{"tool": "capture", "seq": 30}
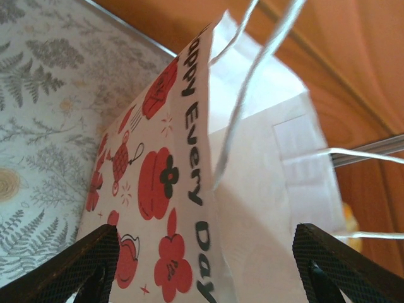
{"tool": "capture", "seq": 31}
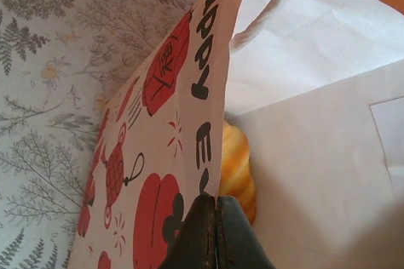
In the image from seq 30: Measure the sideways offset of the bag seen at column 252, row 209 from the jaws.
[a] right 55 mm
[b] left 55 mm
[a]
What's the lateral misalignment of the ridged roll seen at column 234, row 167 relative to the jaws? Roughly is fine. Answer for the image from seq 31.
right 17 mm
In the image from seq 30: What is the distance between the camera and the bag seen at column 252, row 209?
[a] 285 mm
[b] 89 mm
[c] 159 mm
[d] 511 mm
[a]
